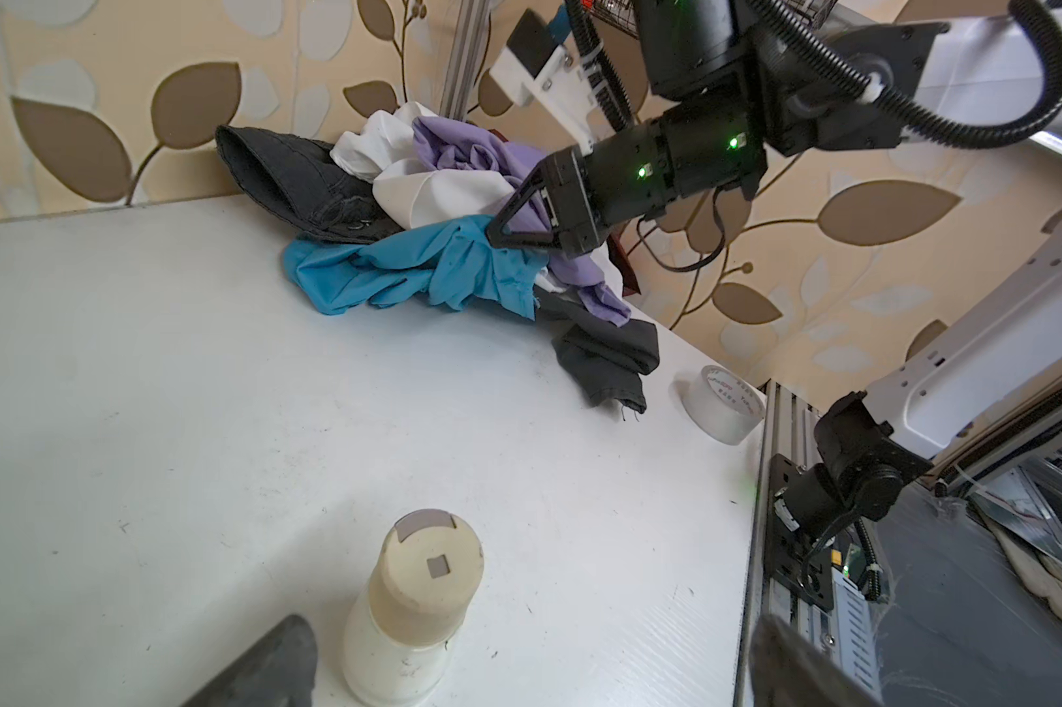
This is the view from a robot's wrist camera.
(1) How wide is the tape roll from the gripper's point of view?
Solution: 0.094 metres.
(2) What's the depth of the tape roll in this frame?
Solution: 0.544 metres.
